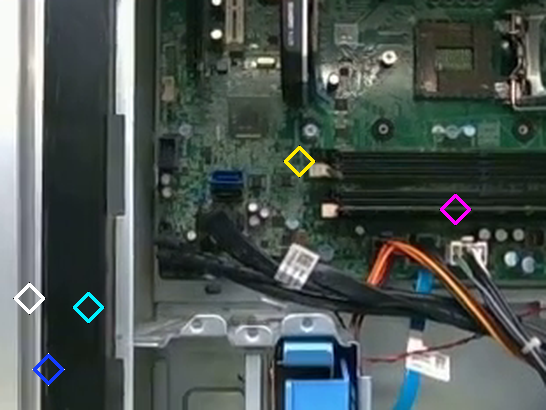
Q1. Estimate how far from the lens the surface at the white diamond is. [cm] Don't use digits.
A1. thirty-nine centimetres

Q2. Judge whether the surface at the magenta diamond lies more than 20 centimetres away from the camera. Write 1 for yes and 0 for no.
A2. 1

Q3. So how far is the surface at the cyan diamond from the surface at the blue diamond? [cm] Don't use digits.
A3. two centimetres

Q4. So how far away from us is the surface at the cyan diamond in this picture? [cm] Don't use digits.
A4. twenty-one centimetres

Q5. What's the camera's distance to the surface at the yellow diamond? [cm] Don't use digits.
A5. thirty-seven centimetres

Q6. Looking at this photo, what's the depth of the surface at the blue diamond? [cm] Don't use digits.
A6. twenty-one centimetres

